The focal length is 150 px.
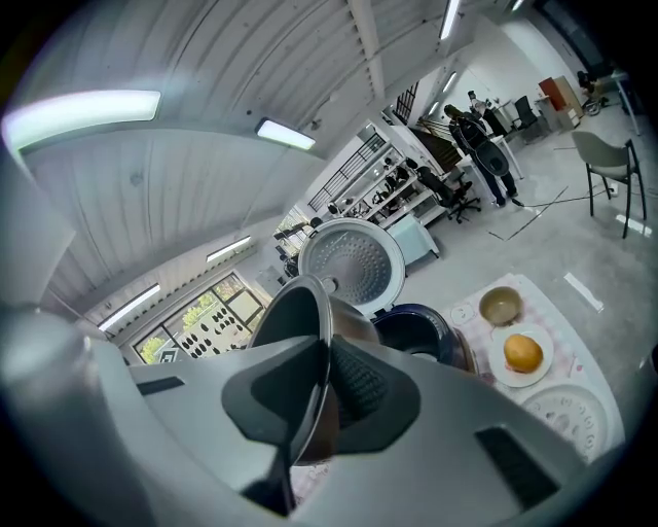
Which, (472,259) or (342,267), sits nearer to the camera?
(342,267)

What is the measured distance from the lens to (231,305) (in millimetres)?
3893

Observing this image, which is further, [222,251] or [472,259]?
[222,251]

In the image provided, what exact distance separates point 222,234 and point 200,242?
0.446 metres

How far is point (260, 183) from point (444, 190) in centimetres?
301.3

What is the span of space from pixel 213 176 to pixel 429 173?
296.8 cm

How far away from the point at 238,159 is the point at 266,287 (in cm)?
338.6

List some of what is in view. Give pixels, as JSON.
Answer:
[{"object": "rice cooker", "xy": [416, 326]}]

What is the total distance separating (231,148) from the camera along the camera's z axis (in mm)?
1350

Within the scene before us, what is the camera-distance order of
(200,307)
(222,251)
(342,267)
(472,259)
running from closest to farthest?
(342,267) < (472,259) < (222,251) < (200,307)

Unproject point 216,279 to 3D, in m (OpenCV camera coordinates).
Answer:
(-3.187, 0.464, 3.781)

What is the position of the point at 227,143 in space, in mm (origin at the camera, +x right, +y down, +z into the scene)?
(-1101, -1291, 1242)

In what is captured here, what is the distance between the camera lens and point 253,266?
4460 millimetres

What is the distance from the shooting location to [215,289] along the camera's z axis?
12.323 feet

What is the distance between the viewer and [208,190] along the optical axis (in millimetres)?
1609

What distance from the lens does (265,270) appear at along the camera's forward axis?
4.414 m

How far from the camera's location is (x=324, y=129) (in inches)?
87.92

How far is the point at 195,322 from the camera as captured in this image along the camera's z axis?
304.6cm
